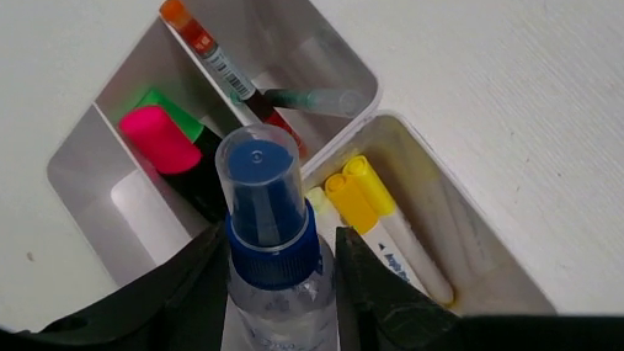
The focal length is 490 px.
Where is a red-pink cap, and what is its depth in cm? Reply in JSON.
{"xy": [152, 129], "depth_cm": 22.1}
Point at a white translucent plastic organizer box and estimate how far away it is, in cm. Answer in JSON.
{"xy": [134, 222], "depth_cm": 30.8}
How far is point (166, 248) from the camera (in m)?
0.304
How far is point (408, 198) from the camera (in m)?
0.224
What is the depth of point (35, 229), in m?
0.316
